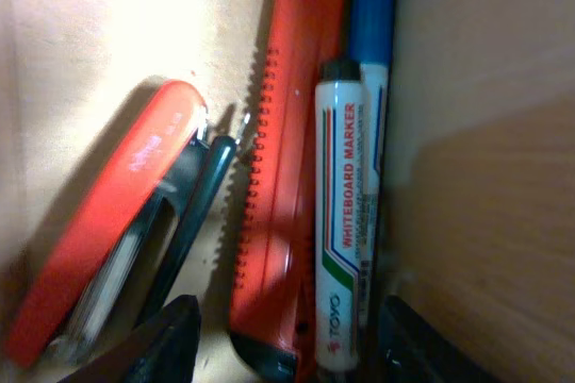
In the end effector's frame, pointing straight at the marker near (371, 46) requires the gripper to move up.
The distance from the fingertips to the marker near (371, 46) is 91 mm.
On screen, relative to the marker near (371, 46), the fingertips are lower.
